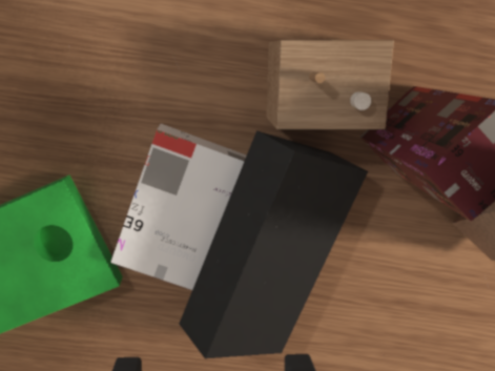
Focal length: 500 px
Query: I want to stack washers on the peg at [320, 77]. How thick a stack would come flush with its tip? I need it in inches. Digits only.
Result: 0.8
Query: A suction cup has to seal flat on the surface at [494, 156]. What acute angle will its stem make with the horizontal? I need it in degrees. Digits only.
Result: 90
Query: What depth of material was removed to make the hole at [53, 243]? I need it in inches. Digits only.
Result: 0.7
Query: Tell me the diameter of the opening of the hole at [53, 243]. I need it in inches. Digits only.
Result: 1.4
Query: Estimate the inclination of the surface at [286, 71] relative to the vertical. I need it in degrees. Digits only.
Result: 90
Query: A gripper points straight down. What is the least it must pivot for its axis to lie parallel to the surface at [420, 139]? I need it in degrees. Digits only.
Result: 0
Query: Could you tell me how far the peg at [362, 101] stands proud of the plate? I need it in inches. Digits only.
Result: 0.4
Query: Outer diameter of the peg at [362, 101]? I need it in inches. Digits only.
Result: 0.5
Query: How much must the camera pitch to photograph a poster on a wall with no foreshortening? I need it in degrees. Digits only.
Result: 74
